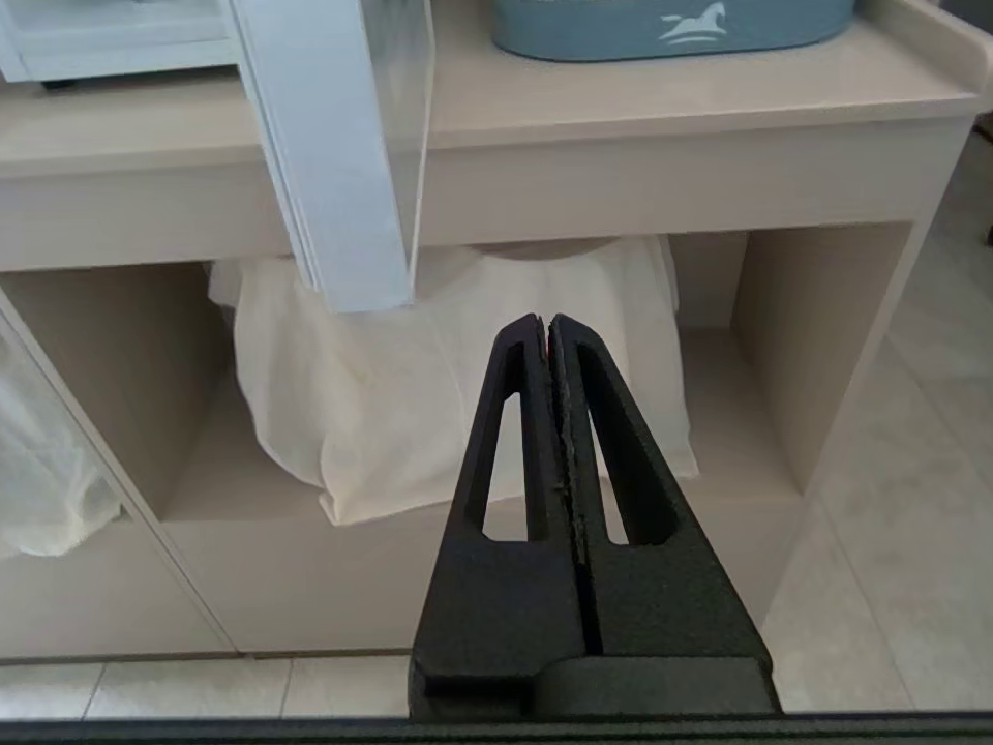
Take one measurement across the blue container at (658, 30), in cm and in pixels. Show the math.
Actual span ≈ 31.0 cm
Endpoints: (494, 30), (842, 30)
Span in the image = 842 − 494 = 348 px
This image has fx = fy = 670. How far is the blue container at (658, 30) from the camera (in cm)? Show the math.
Depth = focal length × actual span ÷ span in the image = 670 × 31.0 ÷ 348 = 59.7 cm
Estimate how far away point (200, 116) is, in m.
0.552
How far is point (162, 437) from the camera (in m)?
0.880
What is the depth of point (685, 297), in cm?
103.9
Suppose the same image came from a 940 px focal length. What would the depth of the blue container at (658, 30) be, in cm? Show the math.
Depth = focal length × actual span ÷ span in the image = 940 × 31.0 ÷ 348 = 83.7 cm
